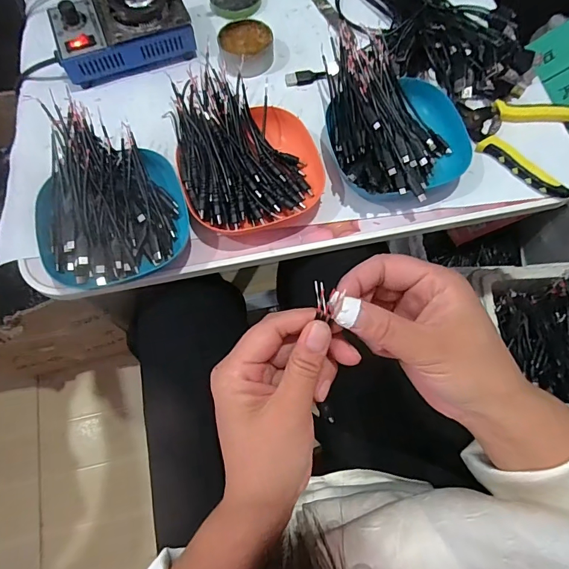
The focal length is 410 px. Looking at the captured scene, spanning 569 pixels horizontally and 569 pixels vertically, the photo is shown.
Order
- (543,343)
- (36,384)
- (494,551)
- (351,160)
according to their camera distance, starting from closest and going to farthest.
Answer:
(494,551) → (351,160) → (543,343) → (36,384)

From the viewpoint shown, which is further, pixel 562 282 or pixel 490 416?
pixel 562 282

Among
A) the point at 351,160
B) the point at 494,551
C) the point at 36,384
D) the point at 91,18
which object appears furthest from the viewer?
the point at 36,384

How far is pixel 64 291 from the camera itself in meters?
0.39

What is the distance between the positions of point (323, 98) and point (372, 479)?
41.2 centimetres

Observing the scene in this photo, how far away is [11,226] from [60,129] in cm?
11.6

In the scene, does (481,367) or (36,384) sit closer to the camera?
(481,367)

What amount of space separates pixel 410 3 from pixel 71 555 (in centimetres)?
104.9

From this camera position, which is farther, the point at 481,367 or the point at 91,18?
the point at 91,18

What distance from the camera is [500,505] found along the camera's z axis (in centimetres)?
25.8

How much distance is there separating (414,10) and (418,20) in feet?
0.09

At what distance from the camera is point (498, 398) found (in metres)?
0.24

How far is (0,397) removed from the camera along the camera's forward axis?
876 millimetres

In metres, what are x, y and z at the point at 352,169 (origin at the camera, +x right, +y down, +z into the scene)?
(0.065, -0.110, 0.397)

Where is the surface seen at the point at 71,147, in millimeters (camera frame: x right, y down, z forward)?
(-206, -133, 402)

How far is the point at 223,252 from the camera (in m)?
0.41

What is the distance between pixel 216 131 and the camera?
0.41m

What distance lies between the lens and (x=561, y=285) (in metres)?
0.61

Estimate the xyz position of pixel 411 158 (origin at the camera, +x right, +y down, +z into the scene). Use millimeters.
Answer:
(125, -124, 408)

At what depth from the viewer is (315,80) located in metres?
0.49

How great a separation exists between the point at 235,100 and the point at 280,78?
0.10 meters

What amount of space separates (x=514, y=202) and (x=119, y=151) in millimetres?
404

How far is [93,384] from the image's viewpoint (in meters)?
0.89
